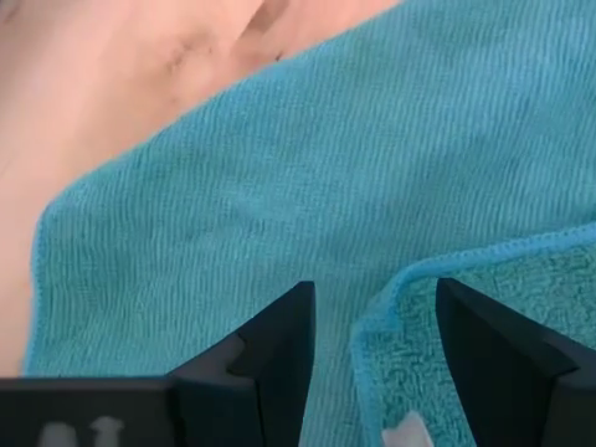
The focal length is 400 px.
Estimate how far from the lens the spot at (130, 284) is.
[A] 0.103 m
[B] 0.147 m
B
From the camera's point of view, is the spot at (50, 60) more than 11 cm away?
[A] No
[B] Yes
B
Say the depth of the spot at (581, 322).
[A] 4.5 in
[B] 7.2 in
A
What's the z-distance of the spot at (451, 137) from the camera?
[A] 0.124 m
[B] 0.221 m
A
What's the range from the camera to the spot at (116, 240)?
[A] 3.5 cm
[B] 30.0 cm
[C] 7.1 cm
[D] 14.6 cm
D
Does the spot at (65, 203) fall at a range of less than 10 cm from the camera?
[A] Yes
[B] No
B
